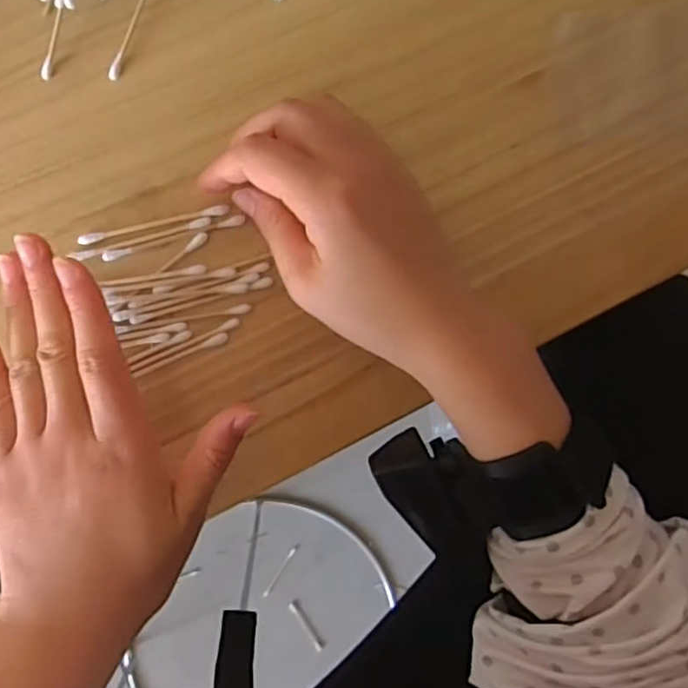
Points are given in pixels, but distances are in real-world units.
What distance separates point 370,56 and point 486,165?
0.266ft

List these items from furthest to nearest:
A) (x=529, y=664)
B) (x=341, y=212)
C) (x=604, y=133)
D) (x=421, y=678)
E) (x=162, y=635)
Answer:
(x=162, y=635) > (x=421, y=678) > (x=604, y=133) > (x=529, y=664) > (x=341, y=212)

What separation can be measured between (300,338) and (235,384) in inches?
1.55

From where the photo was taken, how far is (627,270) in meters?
0.330

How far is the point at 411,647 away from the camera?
0.392 metres

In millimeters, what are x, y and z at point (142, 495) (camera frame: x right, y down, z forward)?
(-83, 61, 260)

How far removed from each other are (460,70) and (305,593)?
28.79 inches

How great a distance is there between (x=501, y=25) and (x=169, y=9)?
168 millimetres

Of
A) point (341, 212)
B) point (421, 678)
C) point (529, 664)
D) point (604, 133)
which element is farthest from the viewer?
point (421, 678)

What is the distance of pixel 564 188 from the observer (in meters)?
0.326

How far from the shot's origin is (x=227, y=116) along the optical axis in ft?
1.010

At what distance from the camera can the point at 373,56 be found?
1.018 ft

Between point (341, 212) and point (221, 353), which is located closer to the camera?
point (341, 212)

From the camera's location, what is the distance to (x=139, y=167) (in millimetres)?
306

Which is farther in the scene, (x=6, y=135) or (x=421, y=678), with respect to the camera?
(x=421, y=678)

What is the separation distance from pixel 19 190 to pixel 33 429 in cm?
12.1

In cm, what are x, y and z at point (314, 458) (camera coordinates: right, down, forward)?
(-1.6, 5.6, 32.2)

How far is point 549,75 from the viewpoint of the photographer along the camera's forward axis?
0.320 metres

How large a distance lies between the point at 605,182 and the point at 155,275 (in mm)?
235

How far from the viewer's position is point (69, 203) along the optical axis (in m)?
0.304

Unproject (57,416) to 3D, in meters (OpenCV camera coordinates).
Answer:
(-0.119, 0.030, 0.261)

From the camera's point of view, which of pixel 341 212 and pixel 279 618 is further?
pixel 279 618

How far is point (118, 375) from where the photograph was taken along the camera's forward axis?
0.857 feet
